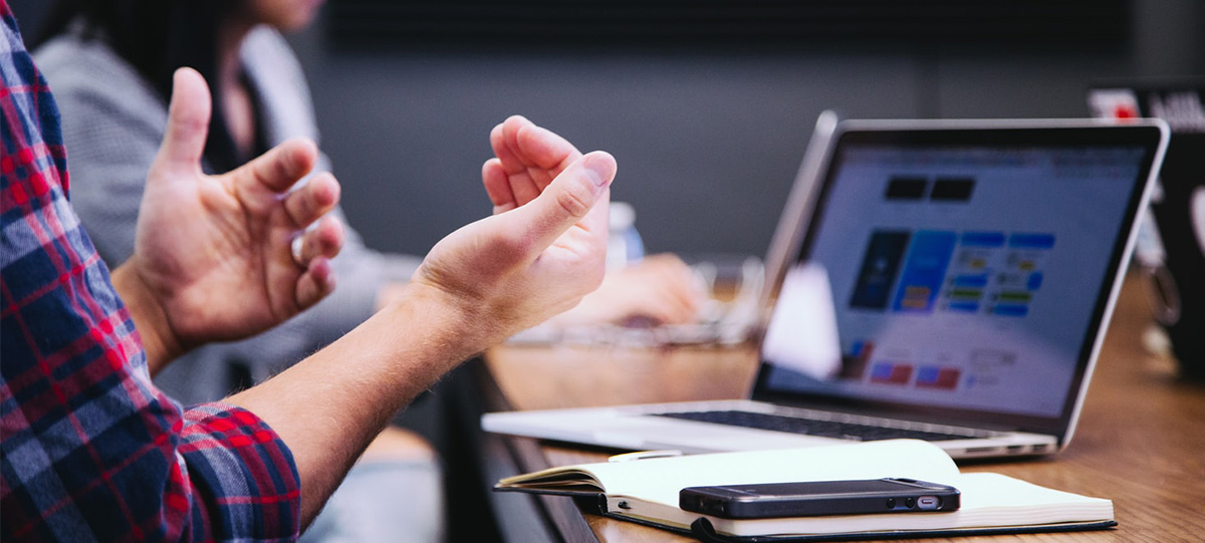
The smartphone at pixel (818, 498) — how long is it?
I'd guess 13.3 cm.

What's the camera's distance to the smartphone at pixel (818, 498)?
I'd say 79.0 cm.

